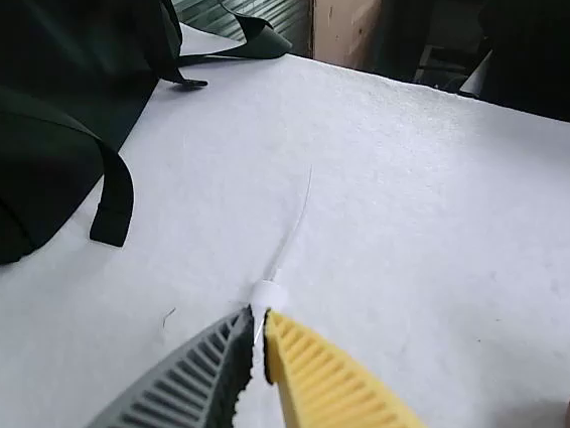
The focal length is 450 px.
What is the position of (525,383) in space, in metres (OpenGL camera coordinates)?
(0.125, -0.088, -0.236)

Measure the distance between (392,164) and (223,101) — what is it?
16.8 centimetres

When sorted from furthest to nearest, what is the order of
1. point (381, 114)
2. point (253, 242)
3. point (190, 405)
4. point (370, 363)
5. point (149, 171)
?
1. point (381, 114)
2. point (149, 171)
3. point (253, 242)
4. point (370, 363)
5. point (190, 405)

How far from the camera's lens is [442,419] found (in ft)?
0.727

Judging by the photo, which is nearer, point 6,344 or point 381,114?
point 6,344

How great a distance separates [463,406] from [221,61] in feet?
1.269

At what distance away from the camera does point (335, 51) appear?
104.3 cm

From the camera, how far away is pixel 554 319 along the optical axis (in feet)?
0.865

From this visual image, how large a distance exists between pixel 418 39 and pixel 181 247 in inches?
57.02

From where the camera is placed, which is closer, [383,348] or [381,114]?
[383,348]

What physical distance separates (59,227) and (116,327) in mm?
93

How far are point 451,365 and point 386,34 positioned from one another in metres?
1.249

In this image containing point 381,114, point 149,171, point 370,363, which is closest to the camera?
point 370,363

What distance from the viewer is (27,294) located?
26.8 cm

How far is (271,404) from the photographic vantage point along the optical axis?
0.224m

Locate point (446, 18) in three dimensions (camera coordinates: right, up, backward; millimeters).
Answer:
(507, 612, -1436)

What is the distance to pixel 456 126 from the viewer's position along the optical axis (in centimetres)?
40.1

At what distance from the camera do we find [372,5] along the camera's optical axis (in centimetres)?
114.2

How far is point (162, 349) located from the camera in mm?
244

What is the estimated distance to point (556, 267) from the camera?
291 mm

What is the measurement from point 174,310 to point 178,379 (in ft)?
0.573

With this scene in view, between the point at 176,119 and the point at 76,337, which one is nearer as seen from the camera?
the point at 76,337

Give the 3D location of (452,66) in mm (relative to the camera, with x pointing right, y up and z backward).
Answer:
(554, 485, -1509)
